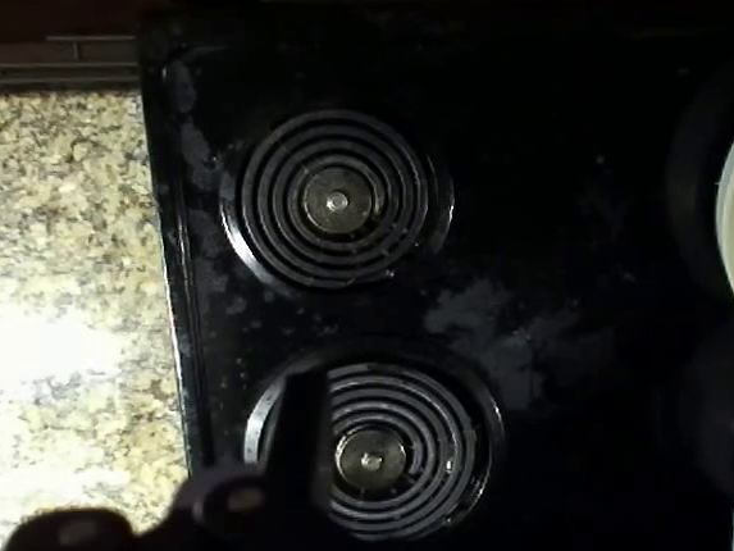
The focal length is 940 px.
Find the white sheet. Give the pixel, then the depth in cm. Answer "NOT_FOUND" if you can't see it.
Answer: NOT_FOUND
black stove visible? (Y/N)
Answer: Y.
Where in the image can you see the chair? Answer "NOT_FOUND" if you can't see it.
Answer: NOT_FOUND
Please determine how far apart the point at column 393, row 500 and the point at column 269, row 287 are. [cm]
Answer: 23 centimeters.
